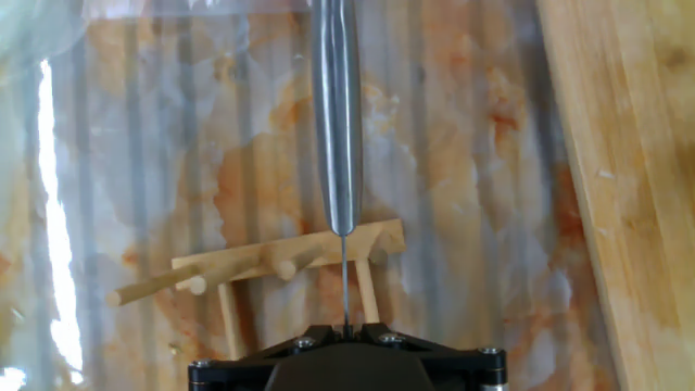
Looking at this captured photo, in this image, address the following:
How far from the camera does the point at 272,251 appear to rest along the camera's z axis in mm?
318

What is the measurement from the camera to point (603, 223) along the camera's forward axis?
11.59 inches

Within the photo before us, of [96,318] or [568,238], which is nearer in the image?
[568,238]

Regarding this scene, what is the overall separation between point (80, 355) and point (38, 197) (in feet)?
0.384

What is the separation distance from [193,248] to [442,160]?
0.179 m

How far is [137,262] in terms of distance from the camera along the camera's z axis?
34.4 cm

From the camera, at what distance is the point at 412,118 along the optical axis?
0.322 meters

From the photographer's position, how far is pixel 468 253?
319 millimetres

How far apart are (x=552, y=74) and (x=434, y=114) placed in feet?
0.244

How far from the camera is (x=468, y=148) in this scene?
0.318 meters

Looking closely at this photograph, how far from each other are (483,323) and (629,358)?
0.085 m

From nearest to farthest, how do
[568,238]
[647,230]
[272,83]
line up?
[647,230] → [568,238] → [272,83]

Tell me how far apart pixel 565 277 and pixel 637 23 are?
15.9cm

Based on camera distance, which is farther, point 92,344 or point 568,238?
point 92,344

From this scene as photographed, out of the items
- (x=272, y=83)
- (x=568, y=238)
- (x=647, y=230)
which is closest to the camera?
(x=647, y=230)

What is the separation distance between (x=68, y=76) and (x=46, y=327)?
180mm

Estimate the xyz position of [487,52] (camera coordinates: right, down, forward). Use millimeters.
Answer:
(87, -96, 316)

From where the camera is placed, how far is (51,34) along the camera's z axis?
347 millimetres

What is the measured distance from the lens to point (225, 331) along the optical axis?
1.103 ft

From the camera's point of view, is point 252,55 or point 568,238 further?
point 252,55

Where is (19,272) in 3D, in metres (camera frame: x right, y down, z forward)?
(-0.240, 0.050, 0.354)

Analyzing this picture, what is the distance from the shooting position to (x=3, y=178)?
0.355 m

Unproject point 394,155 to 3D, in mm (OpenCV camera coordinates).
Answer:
(28, -31, 323)
